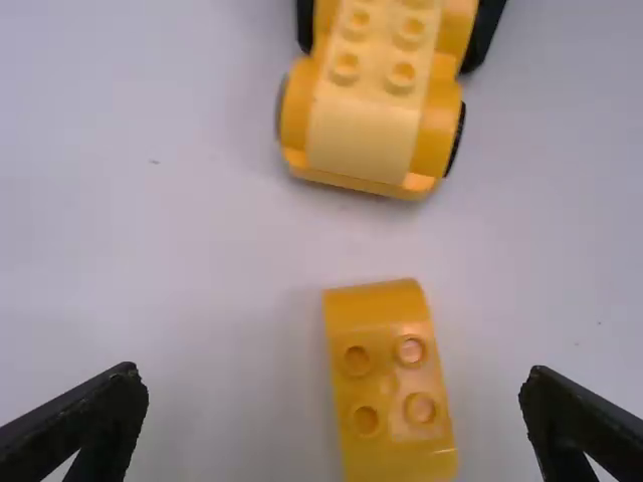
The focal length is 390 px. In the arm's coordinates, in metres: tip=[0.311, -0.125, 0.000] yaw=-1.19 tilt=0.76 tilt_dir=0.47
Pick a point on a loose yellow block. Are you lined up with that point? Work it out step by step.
Loose yellow block: at (389, 381)
Going straight down, the gripper lands at: (337, 384)
Error right in the picture ~ 0.014 m
Error up in the picture ~ 0.001 m
Picture right, in the arm's axes = (cos(yaw), sin(yaw)) = (cos(-1.19), sin(-1.19)) = (0.372, -0.928)
Picture up, in the arm's axes = (-sin(yaw), cos(yaw)) = (0.928, 0.372)
Move = error right * picture right + error up * picture up = 0.014 * (0.372, -0.928) + 0.001 * (0.928, 0.372) = (0.006, -0.013) m
Goal = tip + move = (0.311, -0.125) + (0.006, -0.013) = (0.317, -0.138) m
Length of the move = sqrt(0.006**2 + (-0.013)**2) = 0.014 m
Lined up (within 0.02 m)? 0.014 < 0.02, so yes
